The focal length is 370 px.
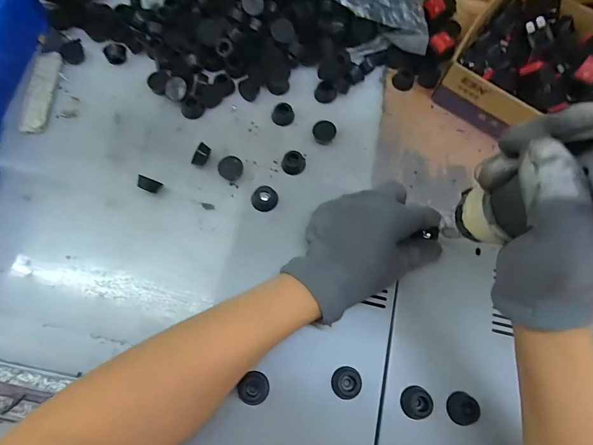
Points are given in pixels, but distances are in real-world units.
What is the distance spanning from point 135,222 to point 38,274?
0.094m

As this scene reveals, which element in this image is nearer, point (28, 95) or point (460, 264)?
point (460, 264)

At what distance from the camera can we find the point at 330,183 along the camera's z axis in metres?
0.378

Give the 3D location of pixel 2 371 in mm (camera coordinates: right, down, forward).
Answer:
(-246, 125, 309)

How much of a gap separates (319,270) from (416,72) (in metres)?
0.280

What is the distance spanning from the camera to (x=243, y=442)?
288mm

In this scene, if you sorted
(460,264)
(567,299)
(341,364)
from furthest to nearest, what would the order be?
(460,264) → (341,364) → (567,299)

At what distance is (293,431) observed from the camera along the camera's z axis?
0.959ft

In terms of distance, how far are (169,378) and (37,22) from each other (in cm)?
41.6

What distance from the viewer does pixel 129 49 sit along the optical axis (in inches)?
16.38

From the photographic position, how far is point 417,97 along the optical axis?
1.376 ft

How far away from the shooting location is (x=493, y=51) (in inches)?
15.47

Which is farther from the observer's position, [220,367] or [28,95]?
[28,95]

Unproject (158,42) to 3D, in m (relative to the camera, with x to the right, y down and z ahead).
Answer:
(-0.155, -0.202, 0.413)

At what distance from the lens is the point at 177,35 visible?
41.0 cm

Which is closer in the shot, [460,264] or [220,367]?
[220,367]

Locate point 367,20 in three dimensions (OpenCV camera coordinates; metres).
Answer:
(0.077, -0.219, 0.400)

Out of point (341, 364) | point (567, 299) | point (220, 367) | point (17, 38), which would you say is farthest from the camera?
point (17, 38)

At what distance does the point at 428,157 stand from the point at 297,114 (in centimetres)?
15.0

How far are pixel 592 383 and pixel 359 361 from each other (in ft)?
0.513

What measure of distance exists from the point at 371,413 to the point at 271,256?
158 millimetres

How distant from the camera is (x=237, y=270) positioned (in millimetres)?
344

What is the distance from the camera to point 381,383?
305 millimetres
